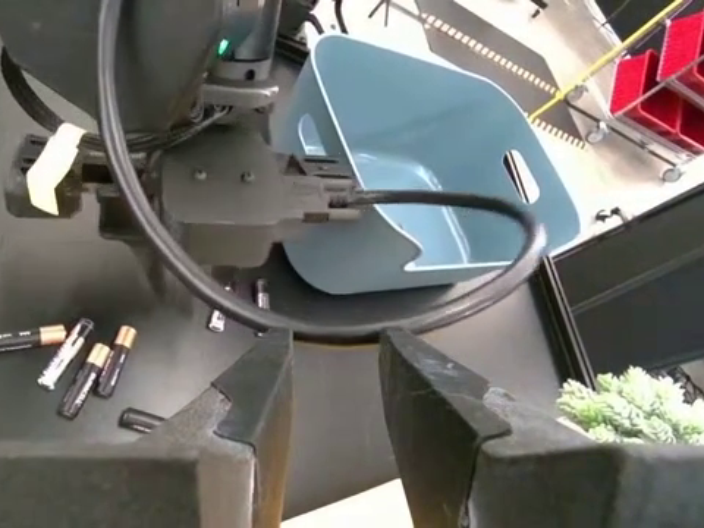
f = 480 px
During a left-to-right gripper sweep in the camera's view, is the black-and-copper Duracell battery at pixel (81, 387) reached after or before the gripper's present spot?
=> before
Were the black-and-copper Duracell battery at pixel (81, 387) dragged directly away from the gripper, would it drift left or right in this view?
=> left
